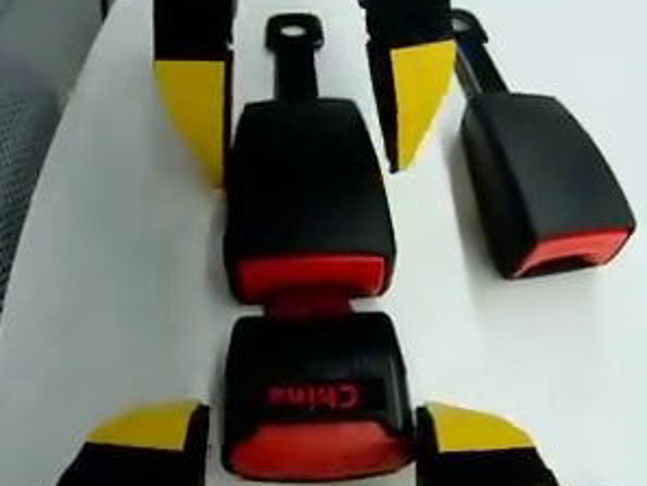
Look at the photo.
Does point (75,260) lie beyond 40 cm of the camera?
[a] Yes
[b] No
b
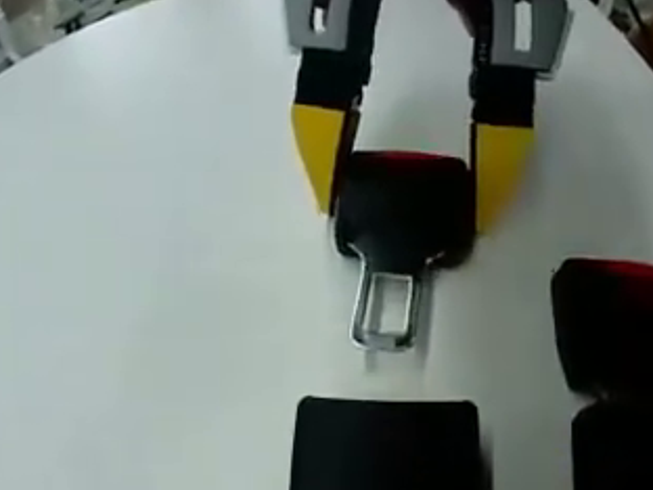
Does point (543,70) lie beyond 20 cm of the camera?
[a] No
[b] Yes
a
